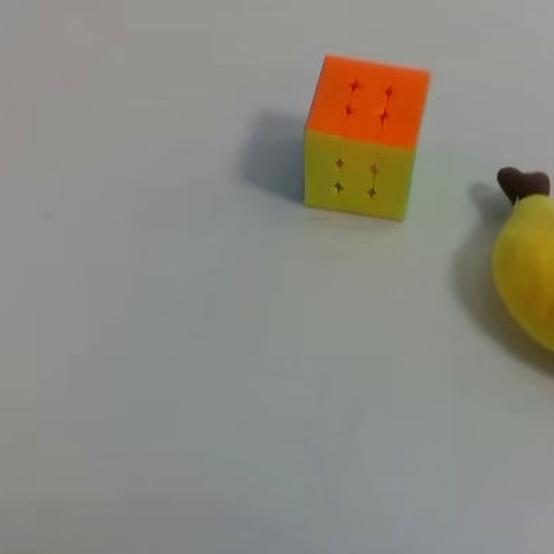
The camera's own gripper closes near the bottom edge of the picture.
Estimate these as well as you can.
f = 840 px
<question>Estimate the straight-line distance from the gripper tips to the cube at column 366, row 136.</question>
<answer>Approximately 313mm.</answer>
